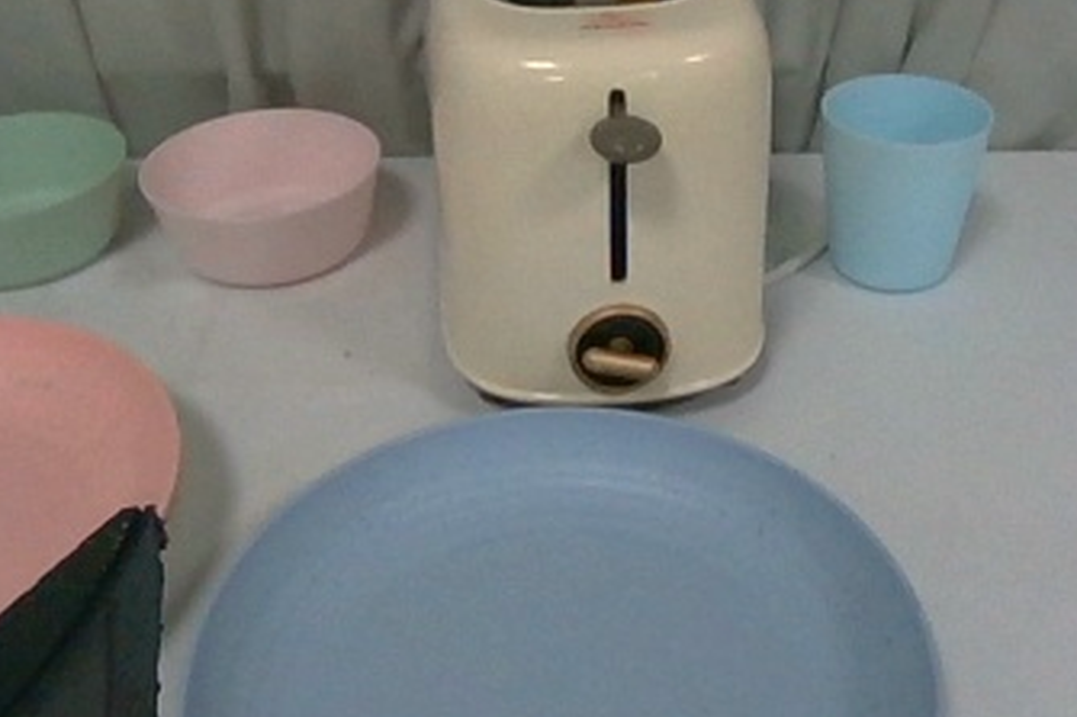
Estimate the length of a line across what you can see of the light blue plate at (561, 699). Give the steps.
True size: about 22.4 cm
Opposite edges: (184, 697), (940, 697)
Apparent size = 940 - 184 = 756 px
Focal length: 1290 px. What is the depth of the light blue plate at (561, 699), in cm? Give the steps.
Depth = focal length * true size / apparent size = 1290 * 22.4 / 756 = 38.2 cm
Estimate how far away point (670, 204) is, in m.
0.474
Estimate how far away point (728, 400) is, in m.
0.533
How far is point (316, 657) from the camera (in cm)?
41.1
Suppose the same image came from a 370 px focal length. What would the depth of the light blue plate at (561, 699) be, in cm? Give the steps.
Depth = focal length * true size / apparent size = 370 * 22.4 / 756 = 11.0 cm
